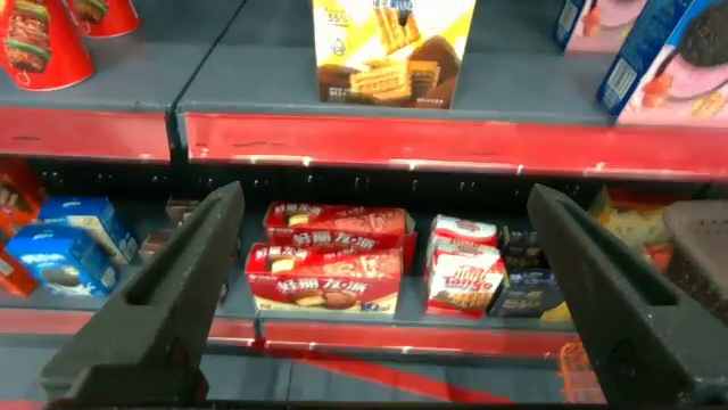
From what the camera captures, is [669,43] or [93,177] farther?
[93,177]

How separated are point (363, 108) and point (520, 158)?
5.87 inches

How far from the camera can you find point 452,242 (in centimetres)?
63.7

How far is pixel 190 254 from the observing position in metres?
0.090

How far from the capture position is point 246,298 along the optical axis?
2.302ft

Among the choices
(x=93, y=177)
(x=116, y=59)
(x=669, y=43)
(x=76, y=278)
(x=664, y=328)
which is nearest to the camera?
(x=664, y=328)

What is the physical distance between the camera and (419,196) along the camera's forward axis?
0.804 metres

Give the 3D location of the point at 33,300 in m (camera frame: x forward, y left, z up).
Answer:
(0.674, 0.588, -0.172)

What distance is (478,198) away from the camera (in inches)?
31.40

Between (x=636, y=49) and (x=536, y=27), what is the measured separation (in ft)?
0.648

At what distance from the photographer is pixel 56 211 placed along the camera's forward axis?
2.065 feet

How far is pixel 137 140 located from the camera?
326 millimetres

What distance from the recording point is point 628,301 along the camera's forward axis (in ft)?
0.257

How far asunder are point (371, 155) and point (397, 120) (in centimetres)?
3.9

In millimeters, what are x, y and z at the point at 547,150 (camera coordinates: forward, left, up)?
(335, -170, 49)

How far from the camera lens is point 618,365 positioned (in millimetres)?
82

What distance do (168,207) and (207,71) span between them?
0.470 m

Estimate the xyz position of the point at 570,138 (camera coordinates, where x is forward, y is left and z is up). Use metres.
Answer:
(0.332, -0.190, 0.060)

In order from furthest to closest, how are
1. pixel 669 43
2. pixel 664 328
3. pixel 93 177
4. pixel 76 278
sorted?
pixel 93 177, pixel 76 278, pixel 669 43, pixel 664 328

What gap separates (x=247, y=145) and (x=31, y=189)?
1.858ft

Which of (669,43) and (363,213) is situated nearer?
(669,43)

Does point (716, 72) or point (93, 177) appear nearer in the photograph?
point (716, 72)

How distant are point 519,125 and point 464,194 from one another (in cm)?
48.2
